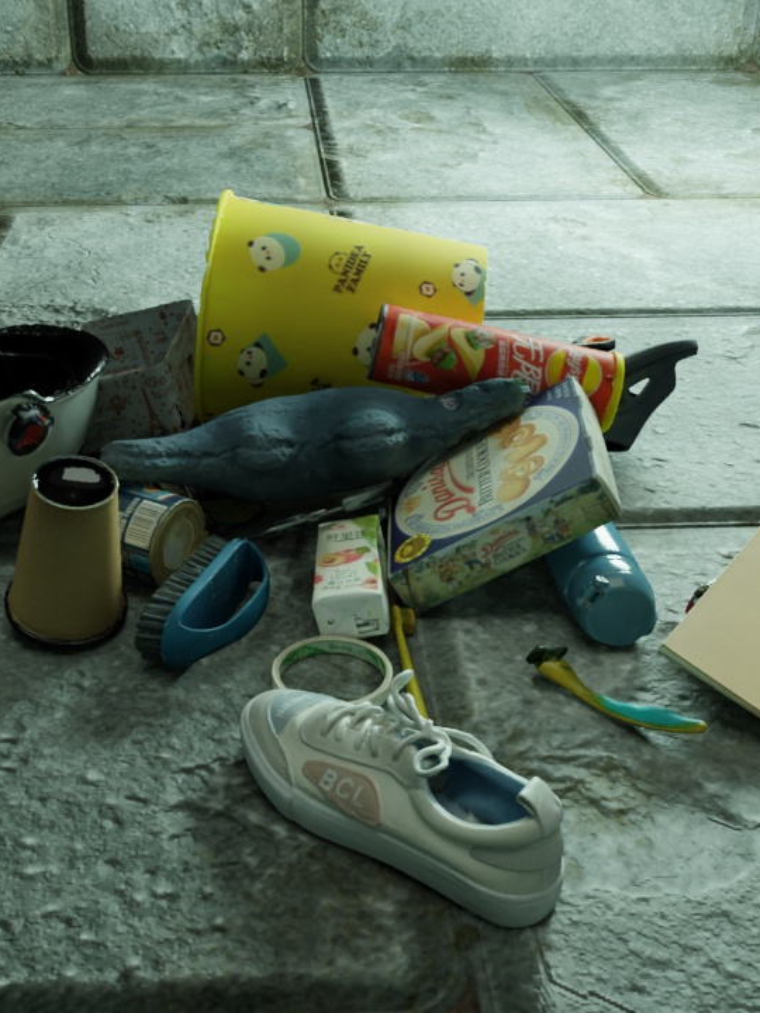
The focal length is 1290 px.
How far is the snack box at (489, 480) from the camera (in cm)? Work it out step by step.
Edges: (386, 560), (606, 446)
Physical size across the line of sight ~ 19.9 cm
Size in pixels = sqrt((606 - 386)**2 + (560 - 446)**2) = 248 px
Depth = focal length * physical size / size in pixels = 1290 * 19.9 / 248 = 103.5 cm
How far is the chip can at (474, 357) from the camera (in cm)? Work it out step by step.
Edges: (375, 341), (623, 392)
Physical size across the line of sight ~ 21.9 cm
Size in pixels = sqrt((623 - 375)**2 + (392 - 341)**2) = 253 px
Depth = focal length * physical size / size in pixels = 1290 * 21.9 / 253 = 111.7 cm
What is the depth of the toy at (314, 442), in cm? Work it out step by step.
Edges: (111, 466), (531, 393)
Physical size across the line of sight ~ 35.7 cm
Size in pixels = sqrt((531 - 111)**2 + (466 - 393)**2) = 426 px
Depth = focal length * physical size / size in pixels = 1290 * 35.7 / 426 = 108.1 cm
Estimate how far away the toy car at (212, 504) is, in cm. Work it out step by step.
Edges: (105, 446), (244, 526)
Physical size across the line of sight ~ 14.2 cm
Size in pixels = sqrt((244 - 105)**2 + (526 - 446)**2) = 160 px
Depth = focal length * physical size / size in pixels = 1290 * 14.2 / 160 = 114.5 cm
